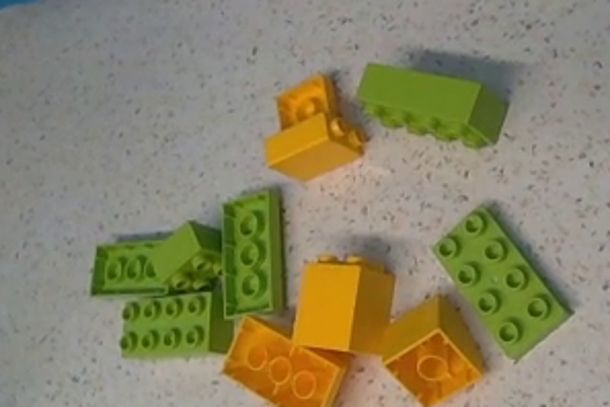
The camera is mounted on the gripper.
Looking at the green lego seen at (498, 280), how wide is it? No need to be exact. 3 cm, roughly.
Looking at the orange lego seen at (430, 350), how wide is it? No need to be exact. 4 cm, roughly.
What depth would a depth sensor at the camera report for the orange lego seen at (430, 350)? No need to be exact. The camera is 34 cm from the orange lego seen at (430, 350).
How long is the small green brick seen at (251, 218) in reality? No need to be exact. 6 cm, roughly.
Tell me which of the small green brick seen at (251, 218) and the green lego seen at (498, 280) sits nearer to the lens. The green lego is the nearer one.
